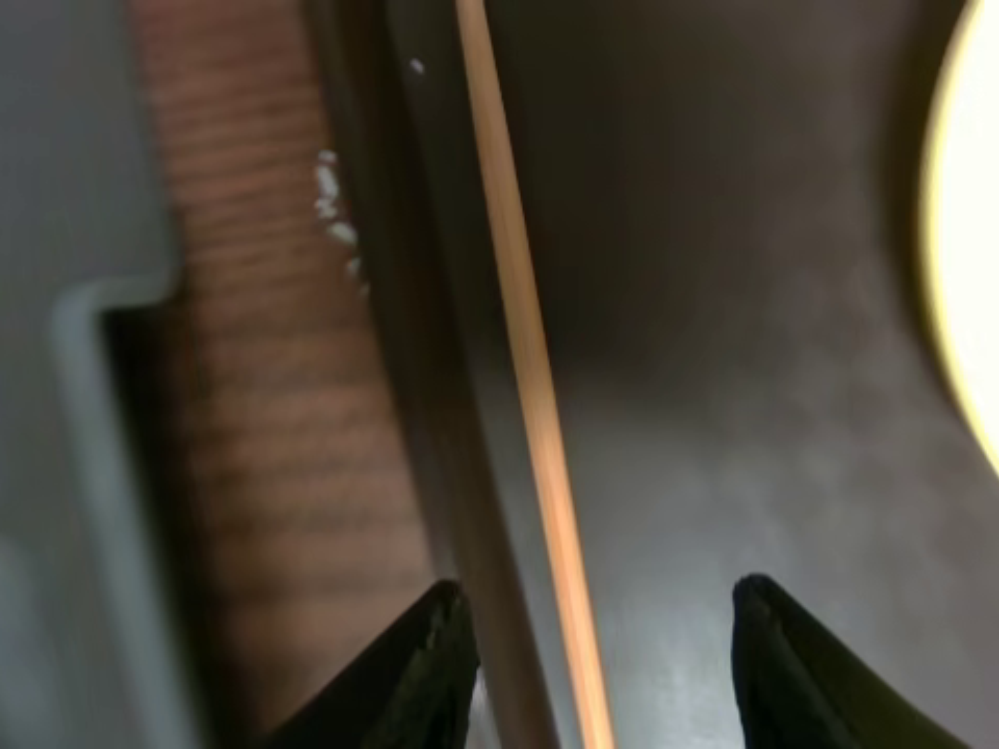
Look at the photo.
[request] 5 centimeters forward along the gripper axis — would that still leave it short of the thin wooden chopstick at 475,40? Answer yes or no.
[reply] yes
[request] Which horizontal and vertical shift centers the end effector on the thin wooden chopstick at 475,40? No need to be exact.
[reply] Move the gripper 2 centimeters to the left and 7 centimeters up.
